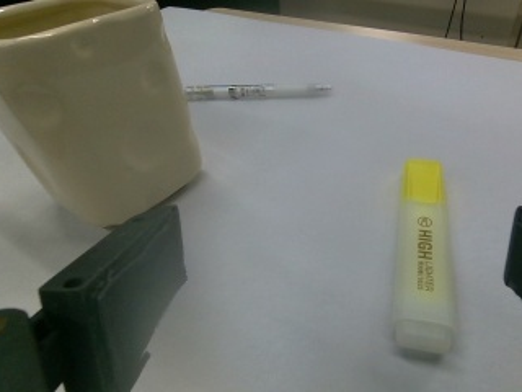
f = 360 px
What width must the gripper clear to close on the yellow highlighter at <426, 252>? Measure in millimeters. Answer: Close to 24 mm.
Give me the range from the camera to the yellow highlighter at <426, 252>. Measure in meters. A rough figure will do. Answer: Estimated at 0.16 m.
